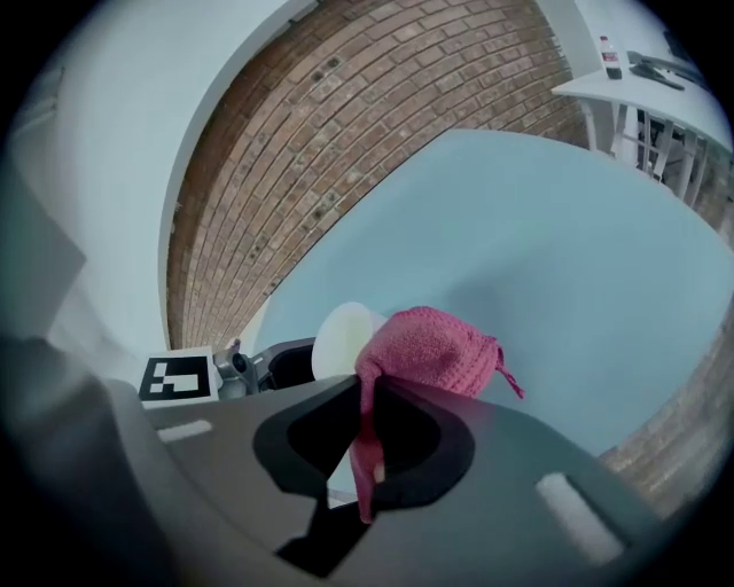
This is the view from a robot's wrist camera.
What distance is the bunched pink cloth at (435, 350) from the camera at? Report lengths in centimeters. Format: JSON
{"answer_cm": 9.9}
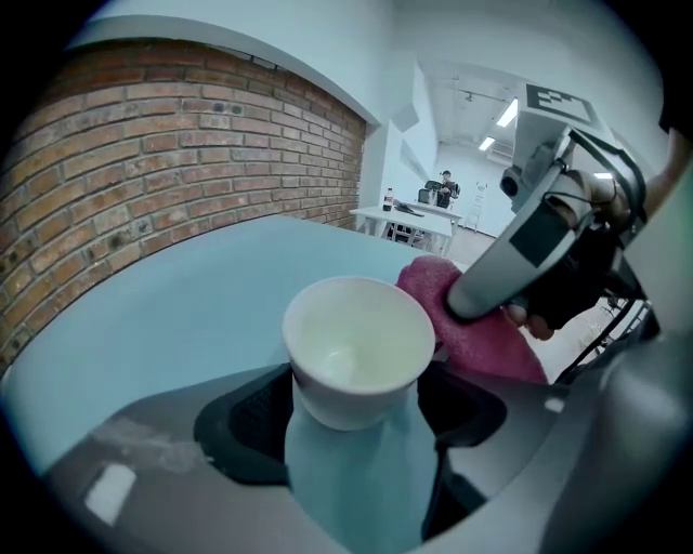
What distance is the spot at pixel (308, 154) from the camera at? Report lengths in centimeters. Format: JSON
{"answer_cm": 69.9}
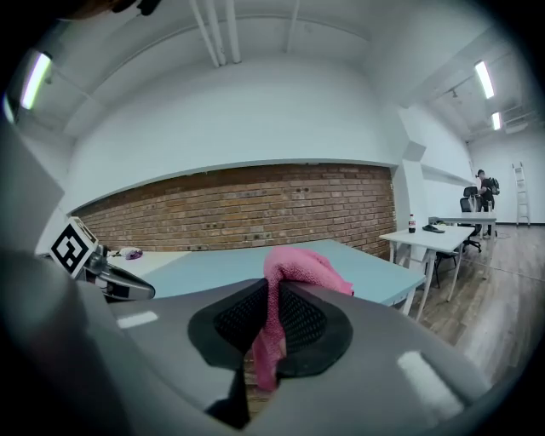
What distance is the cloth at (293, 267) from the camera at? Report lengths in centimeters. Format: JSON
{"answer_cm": 9.6}
